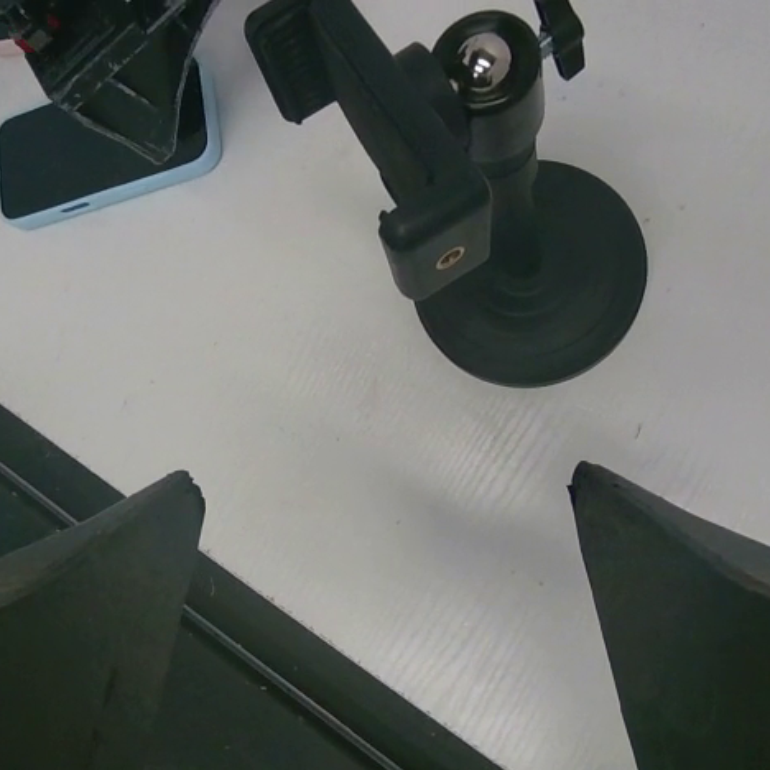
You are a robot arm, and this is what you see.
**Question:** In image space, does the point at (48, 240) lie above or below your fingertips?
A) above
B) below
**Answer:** A) above

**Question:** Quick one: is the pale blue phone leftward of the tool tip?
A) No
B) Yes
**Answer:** B) Yes

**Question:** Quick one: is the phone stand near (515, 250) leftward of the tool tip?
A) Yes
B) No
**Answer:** B) No

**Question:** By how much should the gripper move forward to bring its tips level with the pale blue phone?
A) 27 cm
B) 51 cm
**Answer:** A) 27 cm

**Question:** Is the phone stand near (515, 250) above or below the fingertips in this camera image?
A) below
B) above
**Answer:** B) above

